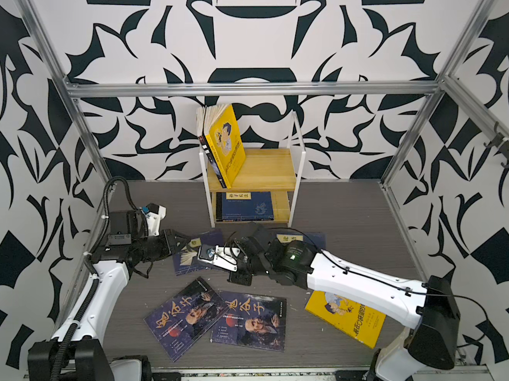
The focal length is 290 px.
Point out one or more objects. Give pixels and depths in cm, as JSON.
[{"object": "wooden white frame bookshelf", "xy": [265, 187], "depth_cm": 94.2}, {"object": "black book leaning on shelf", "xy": [203, 139], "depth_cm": 78.5}]
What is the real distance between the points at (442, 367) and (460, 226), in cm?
58.8
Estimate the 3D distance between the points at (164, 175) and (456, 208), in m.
1.063
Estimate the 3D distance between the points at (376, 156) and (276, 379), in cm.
92.9
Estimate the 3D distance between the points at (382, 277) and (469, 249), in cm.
56.9
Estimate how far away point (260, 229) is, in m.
0.570
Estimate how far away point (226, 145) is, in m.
0.885
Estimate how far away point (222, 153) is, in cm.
87.2
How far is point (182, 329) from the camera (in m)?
0.835
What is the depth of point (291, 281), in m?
0.533
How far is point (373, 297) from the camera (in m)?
0.476
